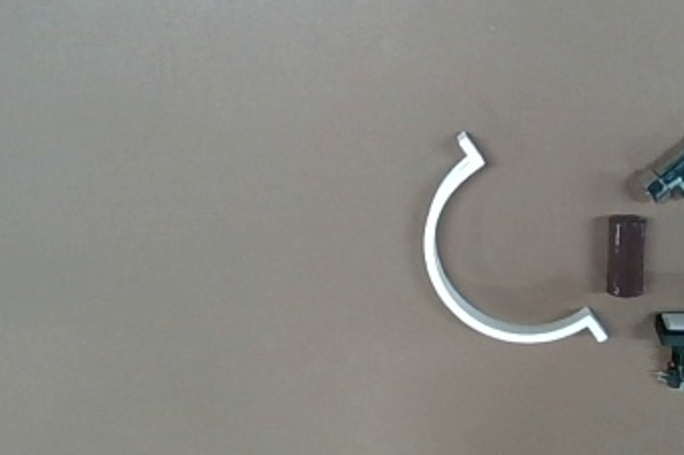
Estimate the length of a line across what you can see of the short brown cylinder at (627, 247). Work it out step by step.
Physical size ≈ 6.4 cm
Edges: (627, 215), (627, 296)
Apparent size = 296 - 215 = 81 px
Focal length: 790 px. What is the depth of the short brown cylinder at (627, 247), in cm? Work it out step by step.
Distance = focal length × physical size / apparent size = 790 × 6.4 / 81 = 62.4 cm
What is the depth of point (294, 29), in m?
0.607
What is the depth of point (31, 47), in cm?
62.0
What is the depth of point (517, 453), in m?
0.680
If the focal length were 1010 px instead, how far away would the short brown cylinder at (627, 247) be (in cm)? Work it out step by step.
Distance = focal length × physical size / apparent size = 1010 × 6.4 / 81 = 79.8 cm
